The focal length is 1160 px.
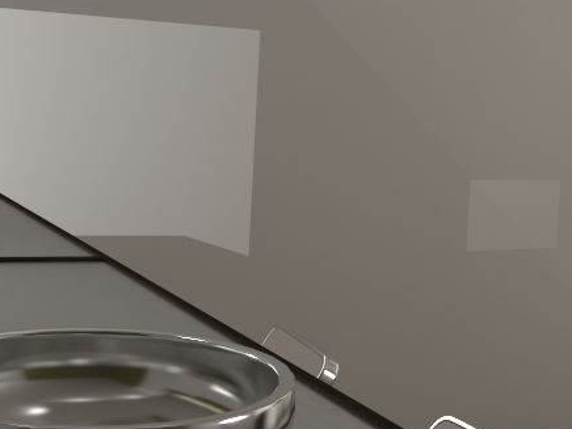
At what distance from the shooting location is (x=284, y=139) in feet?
14.4

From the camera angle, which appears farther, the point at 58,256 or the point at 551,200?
the point at 551,200

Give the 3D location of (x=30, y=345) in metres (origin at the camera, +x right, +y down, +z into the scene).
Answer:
(-0.22, 0.11, 1.05)

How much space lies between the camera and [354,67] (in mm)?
4476

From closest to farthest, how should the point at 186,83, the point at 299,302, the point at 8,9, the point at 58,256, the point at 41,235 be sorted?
the point at 58,256
the point at 41,235
the point at 8,9
the point at 186,83
the point at 299,302

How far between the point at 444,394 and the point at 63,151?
188cm

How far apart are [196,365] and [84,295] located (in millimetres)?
749

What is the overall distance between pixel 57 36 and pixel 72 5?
117 millimetres

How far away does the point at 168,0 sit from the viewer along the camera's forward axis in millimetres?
4144

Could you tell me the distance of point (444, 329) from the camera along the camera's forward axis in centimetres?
480

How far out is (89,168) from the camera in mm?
4114

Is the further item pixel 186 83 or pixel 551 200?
pixel 551 200

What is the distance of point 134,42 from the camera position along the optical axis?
411cm

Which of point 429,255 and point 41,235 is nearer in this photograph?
point 41,235

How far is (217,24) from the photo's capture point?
423 cm

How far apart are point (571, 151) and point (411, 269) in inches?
36.1

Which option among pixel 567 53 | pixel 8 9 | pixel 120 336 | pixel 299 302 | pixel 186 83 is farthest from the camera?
pixel 567 53

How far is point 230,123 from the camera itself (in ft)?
14.1

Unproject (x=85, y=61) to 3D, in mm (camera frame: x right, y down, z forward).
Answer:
(-685, -530, 4056)

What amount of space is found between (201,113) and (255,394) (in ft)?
10.8

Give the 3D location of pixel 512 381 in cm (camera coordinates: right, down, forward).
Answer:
(97, 71, 498)

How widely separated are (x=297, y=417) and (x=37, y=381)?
28 centimetres

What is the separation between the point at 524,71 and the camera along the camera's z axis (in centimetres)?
480
